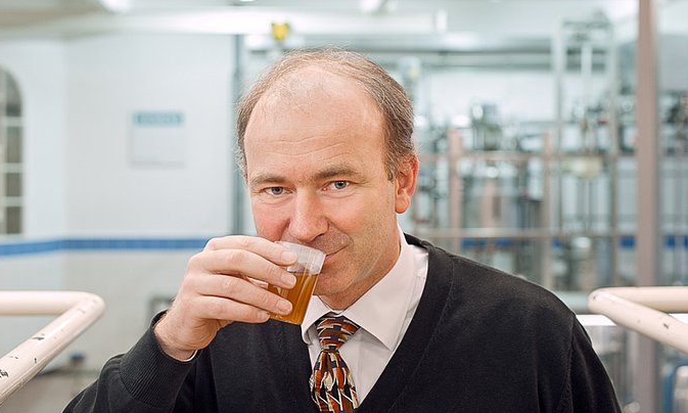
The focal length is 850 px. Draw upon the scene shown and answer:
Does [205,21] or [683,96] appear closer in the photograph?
[683,96]

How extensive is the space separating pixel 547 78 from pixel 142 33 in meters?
2.87

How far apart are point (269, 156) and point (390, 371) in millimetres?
384

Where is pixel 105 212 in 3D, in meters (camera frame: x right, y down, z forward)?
(-1.62, 0.04, 5.74)

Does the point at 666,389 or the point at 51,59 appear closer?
the point at 666,389

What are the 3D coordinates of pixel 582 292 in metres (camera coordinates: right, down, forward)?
(1.43, 0.52, 5.08)

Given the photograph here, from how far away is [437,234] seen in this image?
476 centimetres

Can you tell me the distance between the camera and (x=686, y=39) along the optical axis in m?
3.39

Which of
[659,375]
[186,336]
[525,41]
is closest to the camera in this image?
[186,336]

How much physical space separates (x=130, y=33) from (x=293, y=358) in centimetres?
444

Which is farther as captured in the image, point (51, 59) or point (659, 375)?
point (51, 59)

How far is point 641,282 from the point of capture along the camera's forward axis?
120 inches

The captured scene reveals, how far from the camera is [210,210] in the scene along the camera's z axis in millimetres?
5783

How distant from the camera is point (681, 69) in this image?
3.33 meters

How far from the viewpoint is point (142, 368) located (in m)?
1.17

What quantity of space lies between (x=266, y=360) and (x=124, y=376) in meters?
0.27

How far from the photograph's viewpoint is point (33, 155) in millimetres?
5722

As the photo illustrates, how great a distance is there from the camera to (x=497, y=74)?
19.8ft

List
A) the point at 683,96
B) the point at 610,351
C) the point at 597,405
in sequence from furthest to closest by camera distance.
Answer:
the point at 610,351, the point at 683,96, the point at 597,405

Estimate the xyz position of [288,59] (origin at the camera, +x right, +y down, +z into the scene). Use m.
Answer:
(-0.09, -0.24, 1.38)

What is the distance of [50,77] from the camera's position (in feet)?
18.8

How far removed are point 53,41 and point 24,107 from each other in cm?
49

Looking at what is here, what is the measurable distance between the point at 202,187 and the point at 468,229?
1.86 m
